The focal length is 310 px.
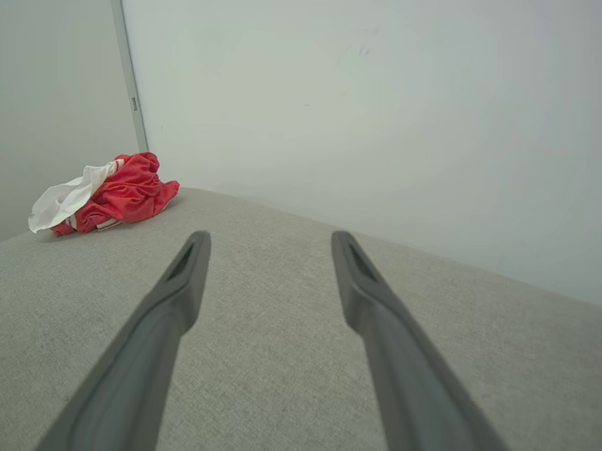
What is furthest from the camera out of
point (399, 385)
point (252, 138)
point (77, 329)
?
point (252, 138)

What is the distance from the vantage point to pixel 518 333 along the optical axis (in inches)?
11.26

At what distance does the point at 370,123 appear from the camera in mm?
559

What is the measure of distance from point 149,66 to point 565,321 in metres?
1.021

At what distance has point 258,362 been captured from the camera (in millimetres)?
239

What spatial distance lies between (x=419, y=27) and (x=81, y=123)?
845 millimetres

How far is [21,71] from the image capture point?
63.0 centimetres

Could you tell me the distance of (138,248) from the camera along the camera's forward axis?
0.382 meters

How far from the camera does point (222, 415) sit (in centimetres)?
20.2

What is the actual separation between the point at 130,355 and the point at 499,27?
0.557 m

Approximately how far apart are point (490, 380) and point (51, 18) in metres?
1.056

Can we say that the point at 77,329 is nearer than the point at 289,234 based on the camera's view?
Yes

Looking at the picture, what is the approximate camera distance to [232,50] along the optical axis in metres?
0.659

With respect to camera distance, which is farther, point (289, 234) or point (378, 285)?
point (289, 234)

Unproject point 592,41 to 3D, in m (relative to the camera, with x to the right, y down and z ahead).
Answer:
(0.354, -0.224, 0.382)

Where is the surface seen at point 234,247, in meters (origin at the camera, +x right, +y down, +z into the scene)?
(-0.088, 0.029, 0.394)

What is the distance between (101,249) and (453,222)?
1.805 ft

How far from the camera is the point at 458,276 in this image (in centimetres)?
37.4

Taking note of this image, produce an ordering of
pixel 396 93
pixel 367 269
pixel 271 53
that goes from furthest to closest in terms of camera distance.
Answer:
pixel 271 53
pixel 396 93
pixel 367 269

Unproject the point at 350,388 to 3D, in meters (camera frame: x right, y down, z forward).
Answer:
(0.035, 0.117, 0.224)

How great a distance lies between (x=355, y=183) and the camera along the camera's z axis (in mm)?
615

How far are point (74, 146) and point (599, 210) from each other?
1107 mm

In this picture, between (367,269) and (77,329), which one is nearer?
(367,269)
